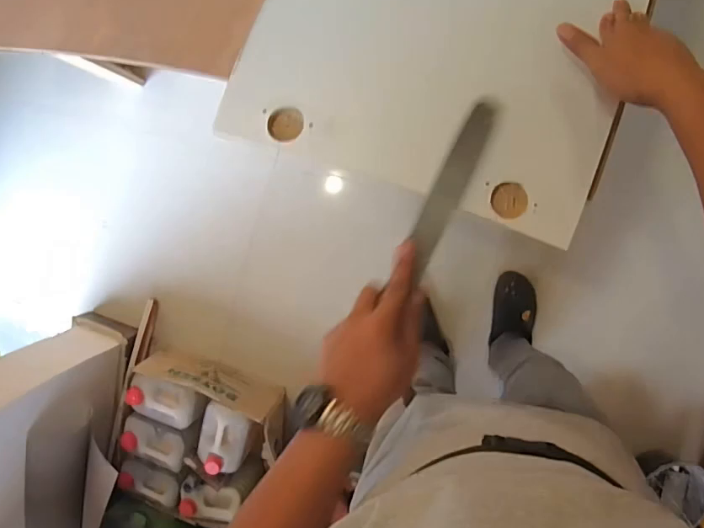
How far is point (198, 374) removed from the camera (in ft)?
3.921

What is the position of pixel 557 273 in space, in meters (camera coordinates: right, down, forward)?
(0.507, 0.012, 1.224)

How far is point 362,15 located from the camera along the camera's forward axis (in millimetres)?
462

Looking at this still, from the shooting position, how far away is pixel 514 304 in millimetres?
1183

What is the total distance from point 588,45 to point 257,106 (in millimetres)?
303

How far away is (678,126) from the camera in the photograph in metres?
0.307

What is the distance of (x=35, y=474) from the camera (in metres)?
0.961

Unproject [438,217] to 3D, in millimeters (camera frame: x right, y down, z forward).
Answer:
(77, -42, 465)

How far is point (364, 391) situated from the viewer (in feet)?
1.411

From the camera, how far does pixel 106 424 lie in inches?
48.99

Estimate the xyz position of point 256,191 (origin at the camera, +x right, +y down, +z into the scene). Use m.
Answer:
(-0.232, -0.180, 1.246)

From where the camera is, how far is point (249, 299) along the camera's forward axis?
50.32 inches

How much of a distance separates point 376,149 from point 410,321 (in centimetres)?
16.0

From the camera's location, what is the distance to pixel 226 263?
4.221 ft
